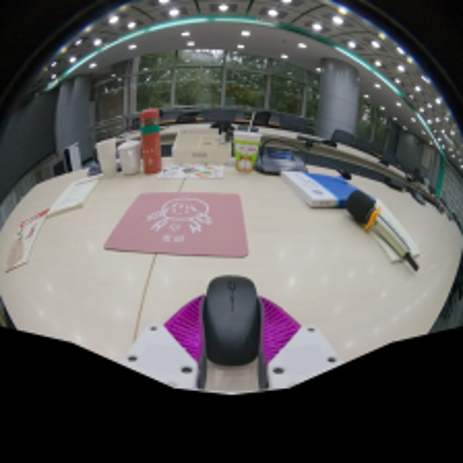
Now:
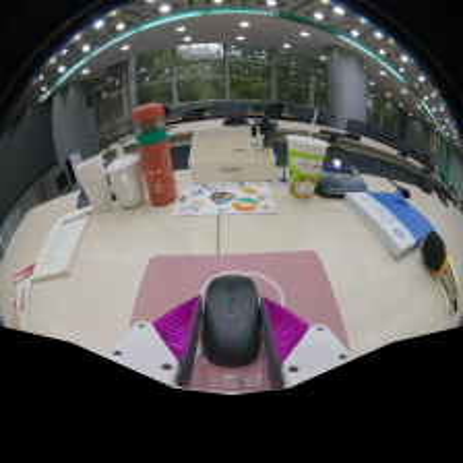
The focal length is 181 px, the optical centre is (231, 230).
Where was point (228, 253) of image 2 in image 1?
[184, 192]
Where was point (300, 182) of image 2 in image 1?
[240, 160]
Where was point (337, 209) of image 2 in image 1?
[270, 180]
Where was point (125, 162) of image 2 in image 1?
[130, 144]
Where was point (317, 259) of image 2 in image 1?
[238, 199]
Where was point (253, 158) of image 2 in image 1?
[216, 148]
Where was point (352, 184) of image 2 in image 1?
[291, 167]
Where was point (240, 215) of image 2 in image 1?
[198, 179]
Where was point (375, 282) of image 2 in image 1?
[280, 213]
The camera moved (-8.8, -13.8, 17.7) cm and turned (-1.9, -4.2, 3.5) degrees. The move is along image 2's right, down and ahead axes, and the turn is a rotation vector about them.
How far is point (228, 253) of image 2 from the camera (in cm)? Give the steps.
Same point in image 1: (184, 192)
Lens distortion: small
Corrected for the turn = (184, 192) rotated by (1.9, 4.2, -3.5) degrees = (195, 189)
Shift in y = 189 − 253 = -64 px
Pixels from centre = 189 − 230 = -41 px
Depth = (focal length × move down − pixels from centre × move ahead) / shift = (181 × (-13.8) − (-41) × 17.7) / (-64) = (-2497.8 − (-725.7)) / (-64) = -1772.1 / (-64) = 27.7 cm
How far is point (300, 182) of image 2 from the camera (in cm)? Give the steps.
Same point in image 1: (240, 160)
Lens distortion: too large to triangulate
Estimated depth ≈ 34.1 cm
